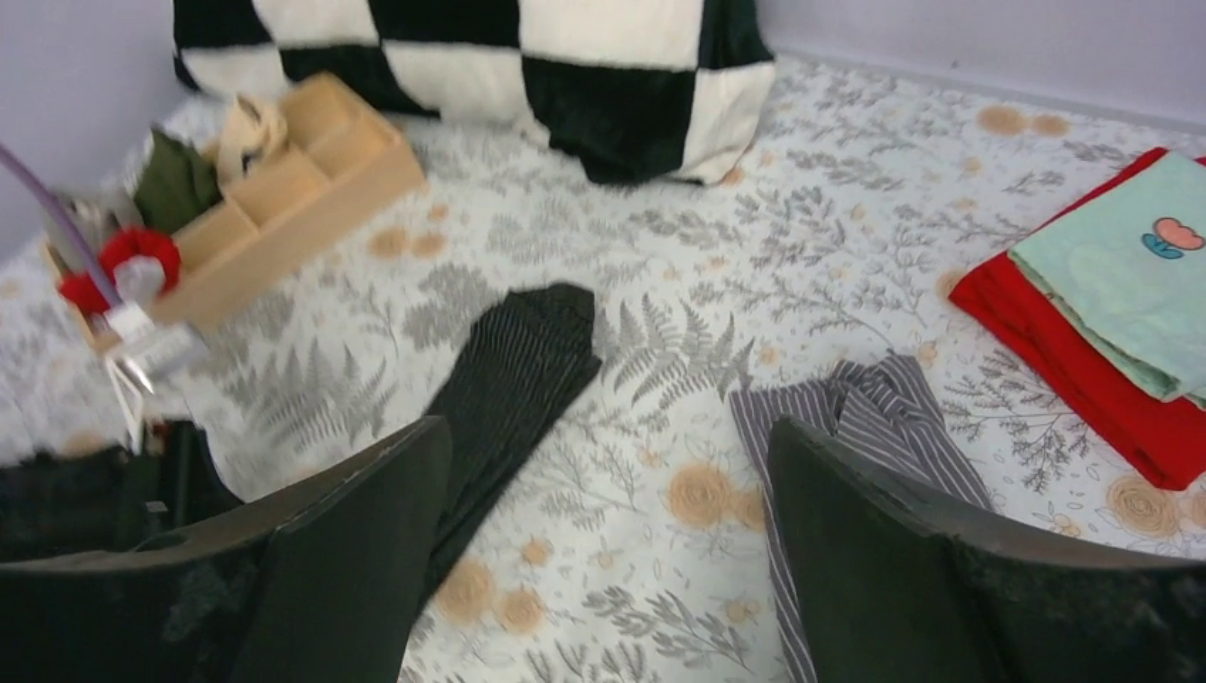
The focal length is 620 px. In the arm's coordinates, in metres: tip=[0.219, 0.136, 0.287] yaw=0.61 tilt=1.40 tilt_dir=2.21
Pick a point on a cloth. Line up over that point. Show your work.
Cloth: pixel (1154, 430)
Spot straight below the gripper: (666, 597)
Offset right in the picture ≈ 0.320 m
Offset up in the picture ≈ 0.093 m
Picture right, in the arm's axes = (cos(yaw), sin(yaw)) = (cos(0.61), sin(0.61)) = (0.820, 0.573)
Picture up, in the arm's axes = (-sin(yaw), cos(yaw)) = (-0.573, 0.820)
Move = offset right · picture right + offset up · picture up = 0.320 · (0.820, 0.573) + 0.093 · (-0.573, 0.820) = (0.209, 0.260) m
New position = tip + move = (0.219, 0.136) + (0.209, 0.260) = (0.428, 0.396) m
Length of the move = √(0.209² + 0.260²) = 0.334 m
Already lined up (within 0.02 m)? 0.334 ≥ 0.02, so no
